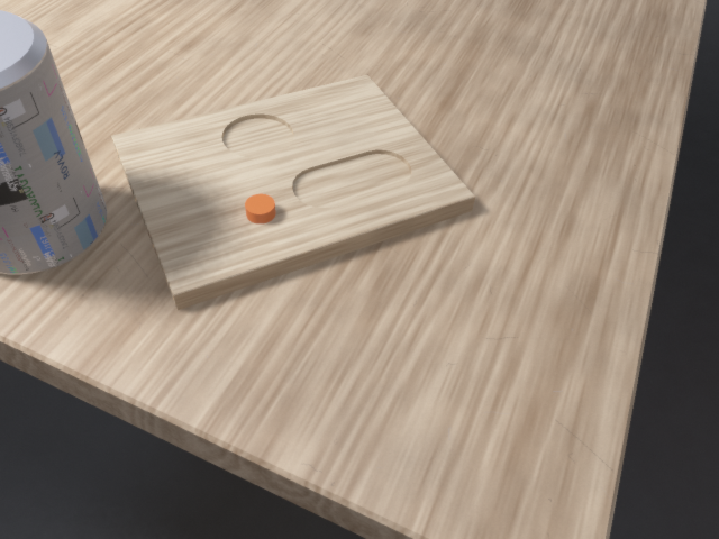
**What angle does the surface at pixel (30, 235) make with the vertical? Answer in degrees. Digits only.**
0

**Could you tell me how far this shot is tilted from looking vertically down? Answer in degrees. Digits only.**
41

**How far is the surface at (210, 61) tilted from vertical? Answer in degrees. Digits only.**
90

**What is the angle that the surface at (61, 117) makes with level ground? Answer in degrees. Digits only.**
90

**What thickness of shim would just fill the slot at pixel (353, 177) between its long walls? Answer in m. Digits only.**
0.04

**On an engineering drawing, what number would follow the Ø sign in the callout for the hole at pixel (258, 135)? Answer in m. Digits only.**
0.04

